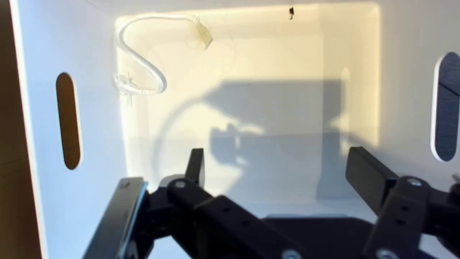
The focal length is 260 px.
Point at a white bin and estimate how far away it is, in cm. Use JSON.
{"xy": [304, 86], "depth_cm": 36.0}
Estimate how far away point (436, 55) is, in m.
0.278
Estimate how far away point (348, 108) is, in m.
0.360
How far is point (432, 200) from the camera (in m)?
0.114
